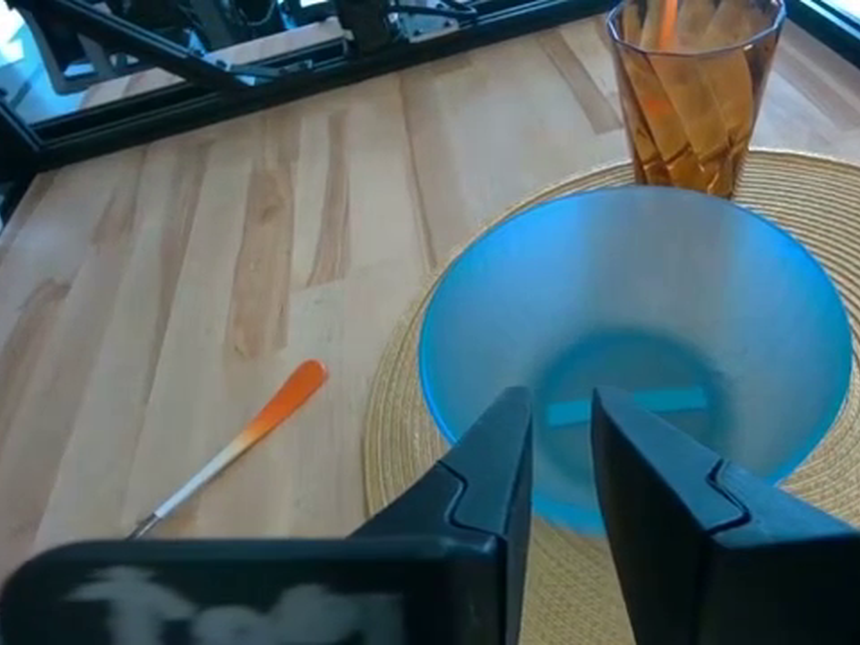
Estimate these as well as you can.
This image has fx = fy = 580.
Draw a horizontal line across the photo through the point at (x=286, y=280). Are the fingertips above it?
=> no
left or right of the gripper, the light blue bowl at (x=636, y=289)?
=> right
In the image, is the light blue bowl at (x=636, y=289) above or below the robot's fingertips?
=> above
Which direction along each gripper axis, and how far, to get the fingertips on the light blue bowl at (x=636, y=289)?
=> right 5.3 cm; down 3.9 cm; forward 20.4 cm
